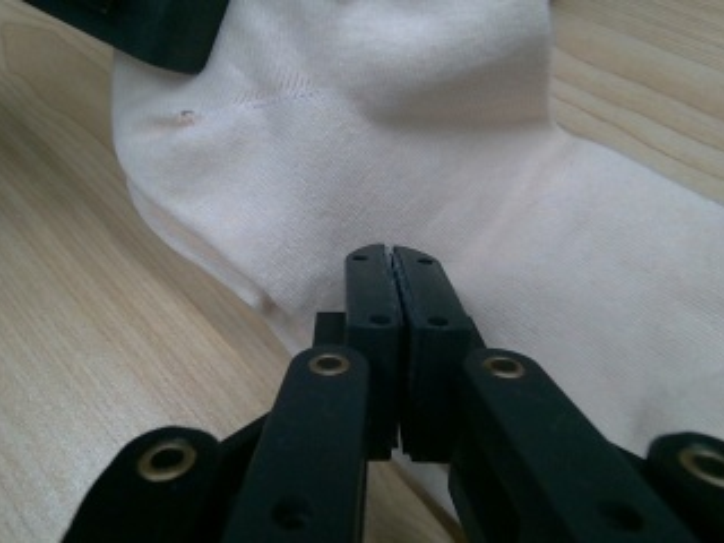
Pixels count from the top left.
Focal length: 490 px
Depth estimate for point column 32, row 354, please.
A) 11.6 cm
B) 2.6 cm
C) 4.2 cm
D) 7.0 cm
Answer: A)
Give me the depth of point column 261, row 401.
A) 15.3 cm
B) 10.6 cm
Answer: B)
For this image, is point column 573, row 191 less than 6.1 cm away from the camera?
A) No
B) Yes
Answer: A)
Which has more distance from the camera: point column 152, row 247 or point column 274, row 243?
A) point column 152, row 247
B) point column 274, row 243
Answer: A)
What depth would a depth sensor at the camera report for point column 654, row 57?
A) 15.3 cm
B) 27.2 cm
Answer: A)
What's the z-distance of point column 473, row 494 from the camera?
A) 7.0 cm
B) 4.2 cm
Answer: A)
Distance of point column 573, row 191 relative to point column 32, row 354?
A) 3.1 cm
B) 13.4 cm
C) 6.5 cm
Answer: B)
